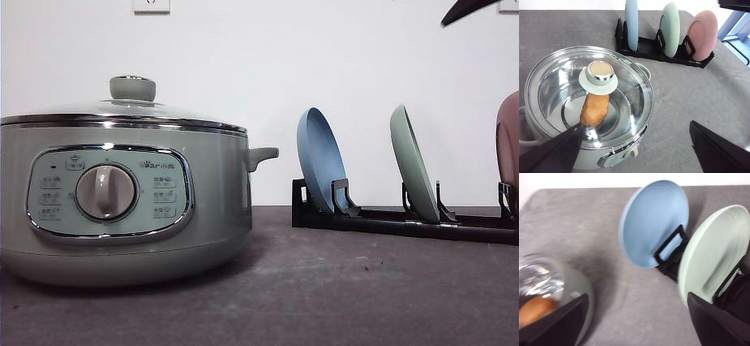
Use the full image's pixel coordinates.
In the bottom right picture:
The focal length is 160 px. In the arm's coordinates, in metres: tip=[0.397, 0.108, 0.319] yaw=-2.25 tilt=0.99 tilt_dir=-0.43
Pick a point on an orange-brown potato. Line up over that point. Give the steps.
Orange-brown potato: pixel (534, 310)
Spot straight below the gripper: (683, 341)
Error right in the picture ≈ -0.315 m
Error up in the picture ≈ 0.063 m
Picture right, in the arm's axes = (cos(yaw), sin(yaw)) = (cos(-2.25), sin(-2.25)) = (-0.628, -0.778)
Picture up, in the arm's axes = (-sin(yaw), cos(yaw)) = (0.778, -0.628)
Move = error right × picture right + error up × picture up = -0.315 × (-0.628, -0.778) + 0.063 × (0.778, -0.628) = (0.247, 0.206) m
Target = tip + move = (0.397, 0.108) + (0.247, 0.206) = (0.644, 0.314) m
Length of the move = √(0.247² + 0.206²) = 0.322 m
Lined up already (within 0.02 m)? 0.322 ≥ 0.02, so no
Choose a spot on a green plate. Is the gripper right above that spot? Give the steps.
Green plate: pixel (713, 256)
Spot straight below the gripper: (683, 341)
Error right in the picture ≈ 0.090 m
Error up in the picture ≈ 0.141 m
Picture right, in the arm's axes = (cos(yaw), sin(yaw)) = (cos(-2.25), sin(-2.25)) = (-0.628, -0.778)
Picture up, in the arm's axes = (-sin(yaw), cos(yaw)) = (0.778, -0.628)
Move = error right × picture right + error up × picture up = 0.090 × (-0.628, -0.778) + 0.141 × (0.778, -0.628) = (0.053, -0.159) m
Target = tip + move = (0.397, 0.108) + (0.053, -0.159) = (0.450, -0.051) m
Length of the move = √(0.053² + (-0.159)²) = 0.168 m
Lined up (within 0.02 m)? 0.168 ≥ 0.02, so no
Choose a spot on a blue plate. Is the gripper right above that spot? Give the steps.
Blue plate: pixel (654, 223)
Spot straight below the gripper: (683, 341)
Error right in the picture ≈ -0.019 m
Error up in the picture ≈ 0.245 m
Picture right, in the arm's axes = (cos(yaw), sin(yaw)) = (cos(-2.25), sin(-2.25)) = (-0.628, -0.778)
Picture up, in the arm's axes = (-sin(yaw), cos(yaw)) = (0.778, -0.628)
Move = error right × picture right + error up × picture up = -0.019 × (-0.628, -0.778) + 0.245 × (0.778, -0.628) = (0.203, -0.139) m
Target = tip + move = (0.397, 0.108) + (0.203, -0.139) = (0.600, -0.031) m
Length of the move = √(0.203² + (-0.139)²) = 0.246 m
Lined up (within 0.02 m)? 0.246 ≥ 0.02, so no
